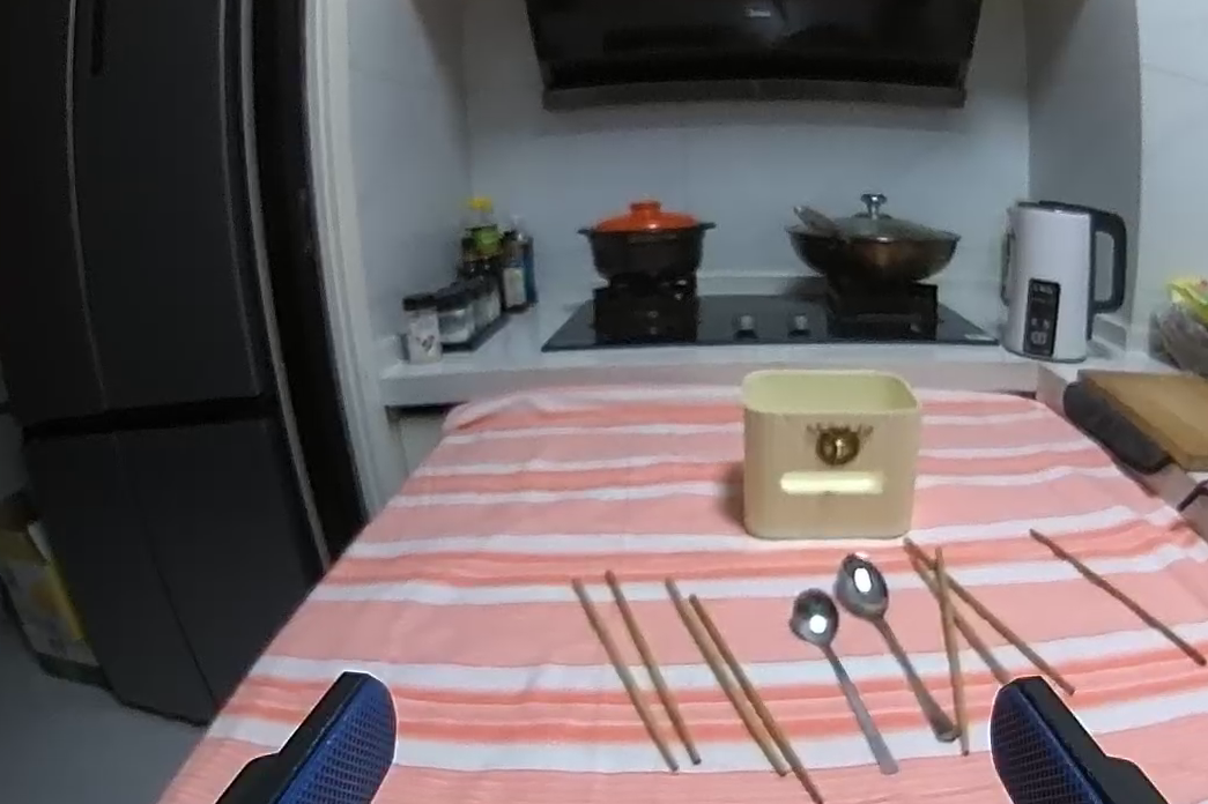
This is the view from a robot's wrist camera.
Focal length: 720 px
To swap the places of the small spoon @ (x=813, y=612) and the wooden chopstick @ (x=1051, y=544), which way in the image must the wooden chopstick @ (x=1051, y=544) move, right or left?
Left.
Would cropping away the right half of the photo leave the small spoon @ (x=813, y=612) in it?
No.
